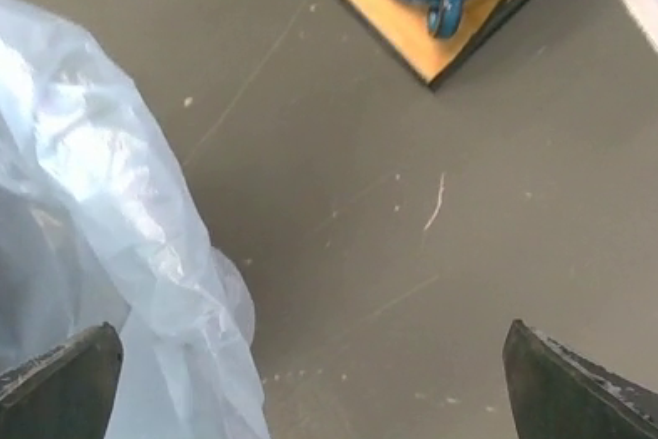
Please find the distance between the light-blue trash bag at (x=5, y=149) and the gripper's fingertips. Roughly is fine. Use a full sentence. The gap from the gripper tips to the light-blue trash bag at (x=5, y=149) is around 0.10 meters.
